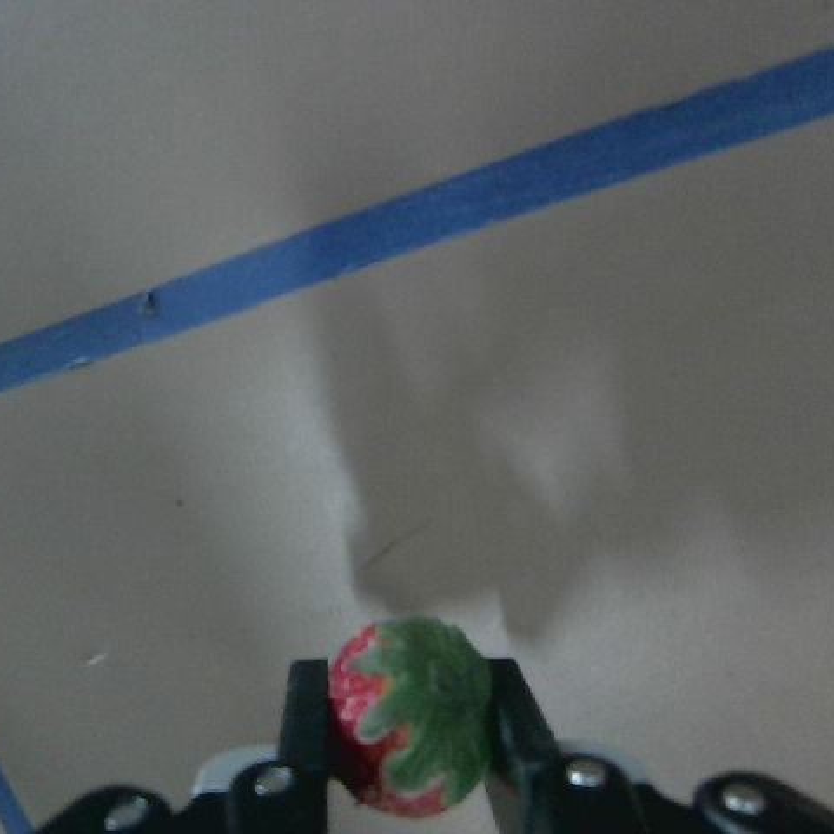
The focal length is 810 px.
Please find the distance between the strawberry and the gripper's fingertips. Report lengths in cm. Answer: 3.5 centimeters.
